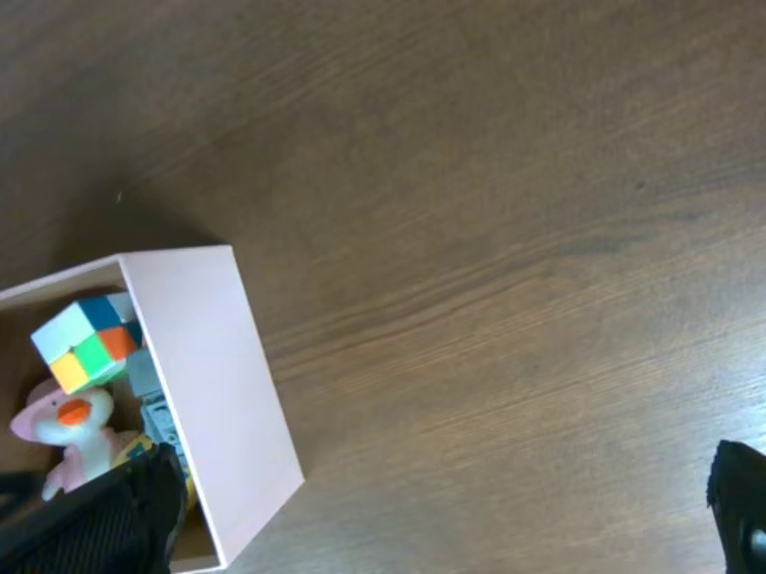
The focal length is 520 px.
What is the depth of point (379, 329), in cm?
36.3
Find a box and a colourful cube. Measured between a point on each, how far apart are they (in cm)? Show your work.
Box: pixel (181, 281), depth ≈ 33.4 cm
Colourful cube: pixel (90, 337), depth ≈ 35.0 cm
Gap across the image ≈ 8.0 cm
Depth gap = 35.0 − 33.4 = 1.6 cm
Straight-line distance = √(gap across the image² + depth gap²) = √(8.0² + 1.6²) = 8.2 cm
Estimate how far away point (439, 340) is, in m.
0.355
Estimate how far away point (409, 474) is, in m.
0.372
